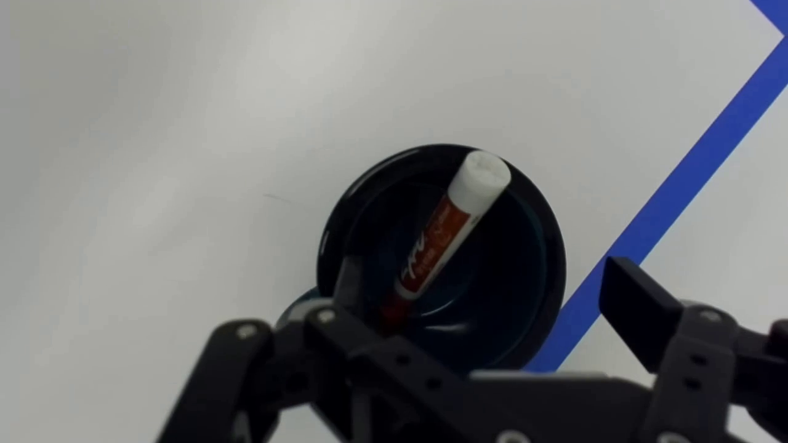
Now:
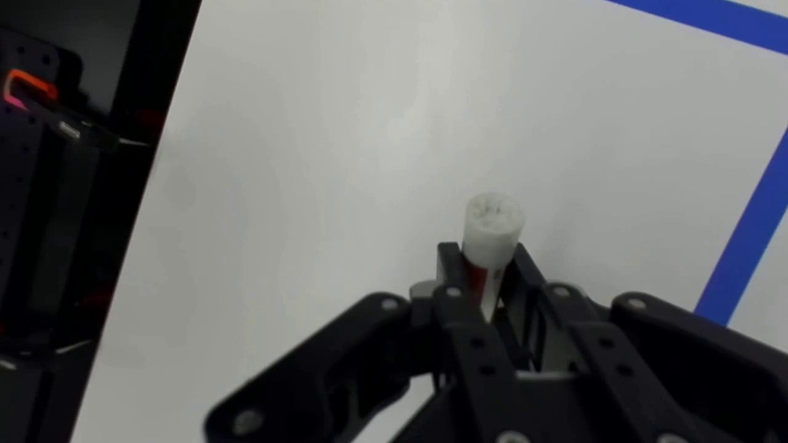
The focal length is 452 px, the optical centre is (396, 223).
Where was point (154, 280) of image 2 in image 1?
out of view
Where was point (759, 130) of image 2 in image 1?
[728, 81]
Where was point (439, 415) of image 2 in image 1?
on the gripper
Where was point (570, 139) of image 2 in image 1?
[557, 17]
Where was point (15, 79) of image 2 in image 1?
out of view
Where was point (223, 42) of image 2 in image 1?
out of view
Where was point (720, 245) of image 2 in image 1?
[660, 191]
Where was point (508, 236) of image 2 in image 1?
moved
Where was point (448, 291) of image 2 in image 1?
on the gripper
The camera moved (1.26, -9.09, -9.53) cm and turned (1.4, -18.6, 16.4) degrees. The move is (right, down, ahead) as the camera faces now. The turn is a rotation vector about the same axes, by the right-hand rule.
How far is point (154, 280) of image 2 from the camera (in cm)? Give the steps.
Same point in image 1: out of view, so can't triangulate
Depth ~ 39.6 cm
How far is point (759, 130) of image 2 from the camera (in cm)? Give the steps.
Same point in image 1: (728, 81)
Lens distortion: small
With the camera's turn undone = (728, 81) rotated by (-1.4, 18.6, -16.4) degrees = (944, -100)
Parallax in y = -100 - 130 = -230 px
Pixels from centre = -100 - 223 = -323 px
Depth = (focal length * move down - pixels from centre * move ahead) / parallax = (452 * (-9.09) - (-323) * (-9.53)) / (-230) = (-4108.68 - 3078.19) / (-230) = -7186.87 / (-230) = 31.2 cm
